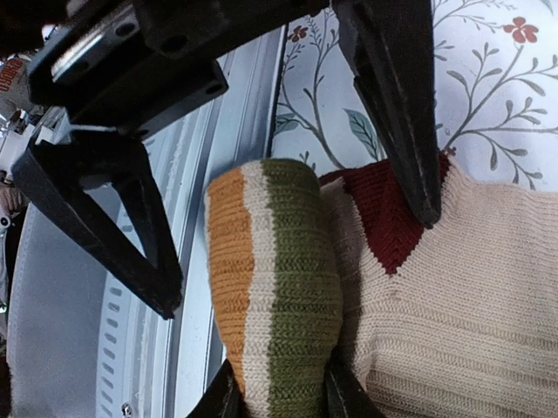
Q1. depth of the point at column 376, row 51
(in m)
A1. about 0.063 m

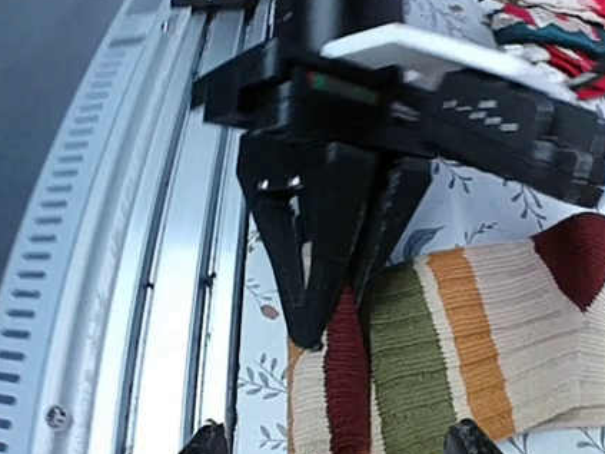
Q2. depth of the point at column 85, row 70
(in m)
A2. about 0.316 m

